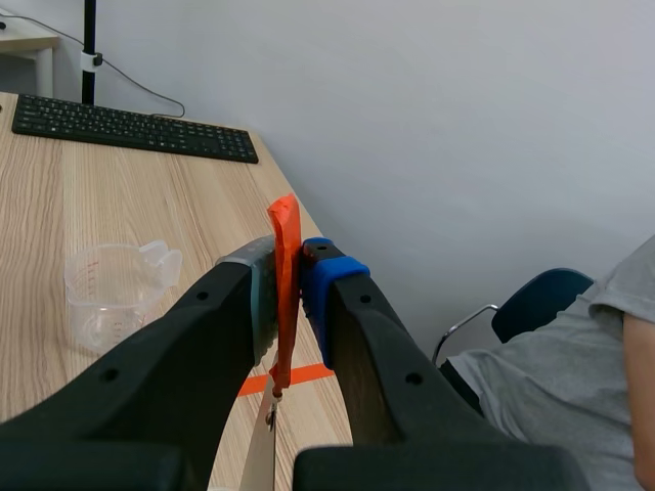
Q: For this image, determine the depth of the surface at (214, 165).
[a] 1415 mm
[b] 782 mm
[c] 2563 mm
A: [b]
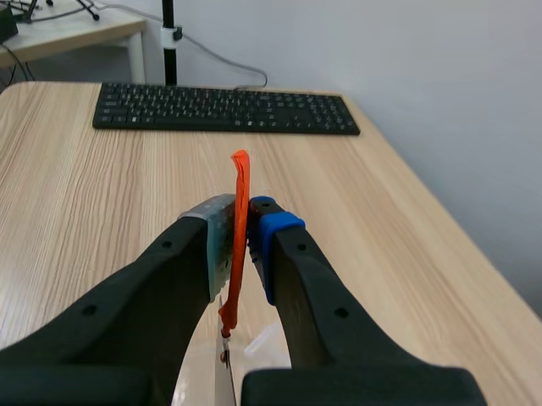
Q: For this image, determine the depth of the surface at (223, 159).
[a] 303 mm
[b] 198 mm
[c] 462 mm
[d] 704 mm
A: [c]
